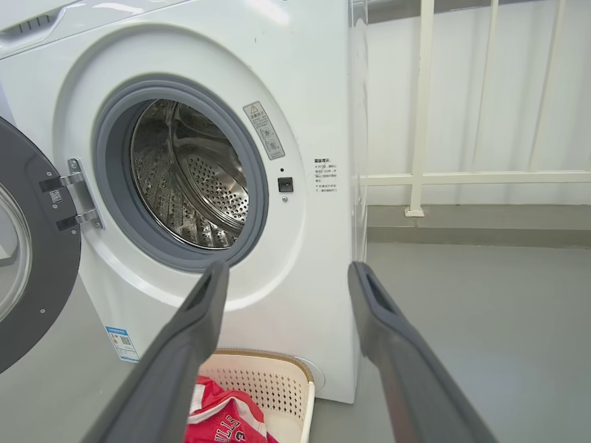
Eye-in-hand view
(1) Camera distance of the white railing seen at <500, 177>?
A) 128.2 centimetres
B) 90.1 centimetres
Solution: A
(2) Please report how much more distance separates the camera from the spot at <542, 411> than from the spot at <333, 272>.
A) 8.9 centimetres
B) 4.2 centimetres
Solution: A
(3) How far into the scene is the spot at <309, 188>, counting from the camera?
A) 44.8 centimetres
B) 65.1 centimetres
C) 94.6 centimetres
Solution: A
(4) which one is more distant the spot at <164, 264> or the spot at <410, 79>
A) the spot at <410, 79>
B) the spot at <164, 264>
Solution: A
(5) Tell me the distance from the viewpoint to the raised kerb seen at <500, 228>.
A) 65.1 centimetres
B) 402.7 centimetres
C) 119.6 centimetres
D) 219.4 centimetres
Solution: C
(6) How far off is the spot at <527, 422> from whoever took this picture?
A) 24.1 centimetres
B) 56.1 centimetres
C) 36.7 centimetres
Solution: B
